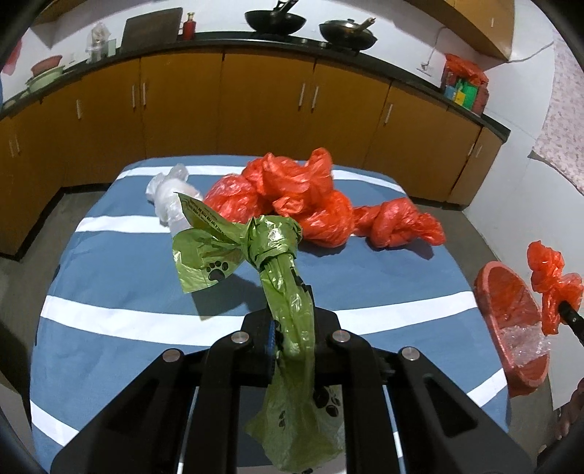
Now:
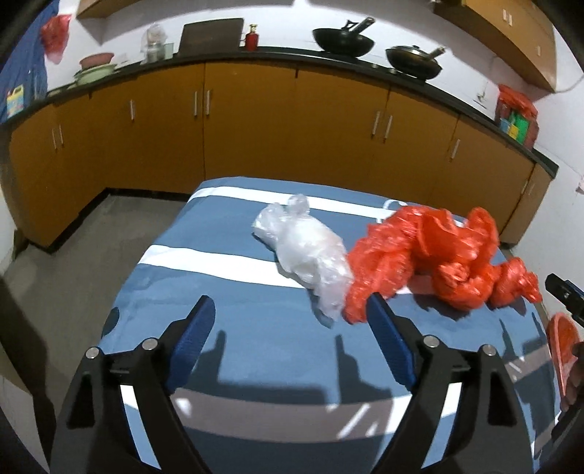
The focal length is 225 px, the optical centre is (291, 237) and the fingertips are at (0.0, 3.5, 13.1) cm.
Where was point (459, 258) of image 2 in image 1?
[288, 193]
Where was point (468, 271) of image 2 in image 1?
[303, 204]
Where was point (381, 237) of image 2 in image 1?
[225, 184]
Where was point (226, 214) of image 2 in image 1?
[134, 188]
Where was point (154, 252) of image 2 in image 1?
[84, 222]
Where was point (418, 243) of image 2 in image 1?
[259, 186]
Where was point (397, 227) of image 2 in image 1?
[243, 176]
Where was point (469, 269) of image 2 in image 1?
[306, 202]
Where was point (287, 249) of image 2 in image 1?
[157, 204]
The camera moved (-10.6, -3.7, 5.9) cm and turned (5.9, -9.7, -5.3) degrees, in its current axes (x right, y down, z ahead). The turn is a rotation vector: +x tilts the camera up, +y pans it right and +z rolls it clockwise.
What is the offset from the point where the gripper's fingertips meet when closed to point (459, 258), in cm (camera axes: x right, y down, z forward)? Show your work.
In image 1: (288, 193)
Lens distortion: too large to triangulate
Estimated depth ≈ 14.8 cm
Right of the camera ≈ 13.9 cm
Down from the camera ≈ 1.8 cm
From the fingertips = (right, down, depth) − fingertips = (13.9, 1.8, 14.8) − (0.0, 3.5, 13.1) = (13.9, -1.7, 1.7) cm
Between the fingers? no
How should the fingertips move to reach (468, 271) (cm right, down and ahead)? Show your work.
In image 1: (303, 204)
Lens distortion: too large to triangulate
Estimated depth ≈ 15.1 cm
Right of the camera ≈ 15.4 cm
Down from the camera ≈ 3.0 cm
From the fingertips = (right, down, depth) − fingertips = (15.4, 3.0, 15.1) − (0.0, 3.5, 13.1) = (15.4, -0.5, 2.0) cm
Between the fingers? no
